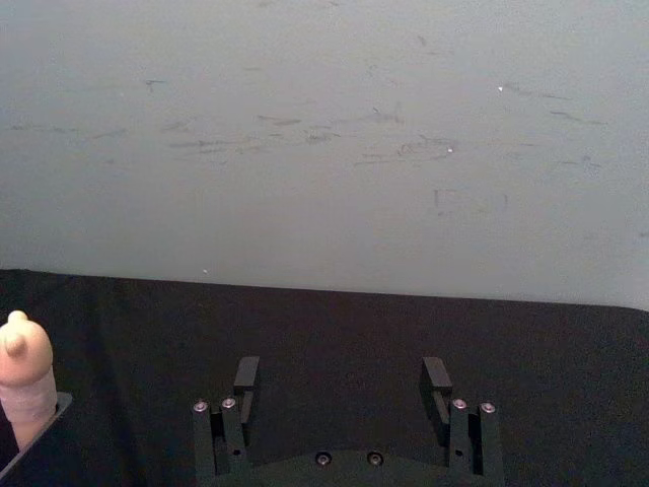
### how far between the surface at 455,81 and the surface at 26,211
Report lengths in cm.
48.9

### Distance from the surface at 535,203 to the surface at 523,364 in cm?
14.6

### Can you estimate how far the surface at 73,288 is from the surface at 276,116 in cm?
30.8

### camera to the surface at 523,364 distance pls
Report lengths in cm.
32.2

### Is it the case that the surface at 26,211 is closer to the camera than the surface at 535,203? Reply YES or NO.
NO

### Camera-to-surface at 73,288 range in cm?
45.4

